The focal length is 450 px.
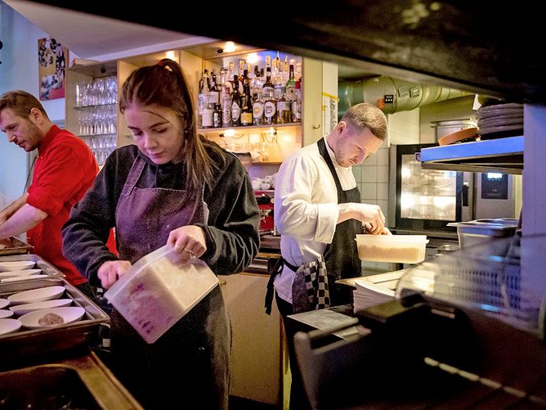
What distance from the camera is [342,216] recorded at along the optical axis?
2.18 meters

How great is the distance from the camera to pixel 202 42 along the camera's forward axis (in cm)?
405

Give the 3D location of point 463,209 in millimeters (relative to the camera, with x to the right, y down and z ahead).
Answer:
(2030, 44, 4840)

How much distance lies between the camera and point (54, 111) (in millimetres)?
5970

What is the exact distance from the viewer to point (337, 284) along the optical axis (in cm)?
221

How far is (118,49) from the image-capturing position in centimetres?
508

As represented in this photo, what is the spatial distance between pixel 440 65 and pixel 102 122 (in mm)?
4733

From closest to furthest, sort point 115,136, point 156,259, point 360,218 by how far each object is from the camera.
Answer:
point 156,259, point 360,218, point 115,136

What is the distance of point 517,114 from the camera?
1249 millimetres

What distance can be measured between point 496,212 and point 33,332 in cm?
457

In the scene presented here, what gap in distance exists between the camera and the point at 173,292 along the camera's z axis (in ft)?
3.59

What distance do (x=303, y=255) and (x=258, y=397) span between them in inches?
53.8

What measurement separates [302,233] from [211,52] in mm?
2578

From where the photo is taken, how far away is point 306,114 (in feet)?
11.5

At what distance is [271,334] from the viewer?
120 inches

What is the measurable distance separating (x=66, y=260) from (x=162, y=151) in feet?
4.06

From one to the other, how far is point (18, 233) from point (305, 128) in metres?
2.10

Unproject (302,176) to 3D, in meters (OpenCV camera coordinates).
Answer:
(0.14, -0.14, 2.26)

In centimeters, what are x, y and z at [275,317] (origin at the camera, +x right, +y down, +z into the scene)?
(2, 77, 304)

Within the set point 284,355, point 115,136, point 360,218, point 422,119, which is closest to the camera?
point 360,218

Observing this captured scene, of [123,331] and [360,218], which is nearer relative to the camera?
[123,331]

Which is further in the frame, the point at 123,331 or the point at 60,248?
the point at 60,248

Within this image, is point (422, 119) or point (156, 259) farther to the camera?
point (422, 119)
